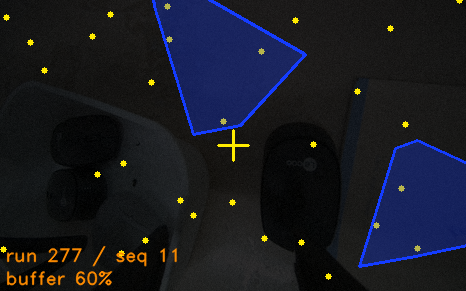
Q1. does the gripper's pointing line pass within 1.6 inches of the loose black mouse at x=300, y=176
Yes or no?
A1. No.

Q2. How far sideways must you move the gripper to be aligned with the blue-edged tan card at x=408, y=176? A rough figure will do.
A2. It comes to 5 inches right.

